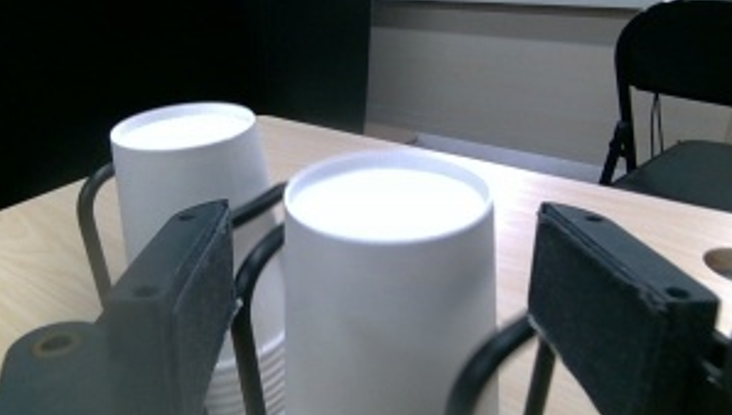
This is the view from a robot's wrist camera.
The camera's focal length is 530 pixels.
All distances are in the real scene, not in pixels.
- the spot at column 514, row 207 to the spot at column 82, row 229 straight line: 35 centimeters
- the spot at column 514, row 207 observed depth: 46 centimeters
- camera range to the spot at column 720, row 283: 36 centimeters
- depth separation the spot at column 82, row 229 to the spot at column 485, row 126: 148 centimeters
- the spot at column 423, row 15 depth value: 167 centimeters
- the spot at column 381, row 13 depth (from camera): 175 centimeters
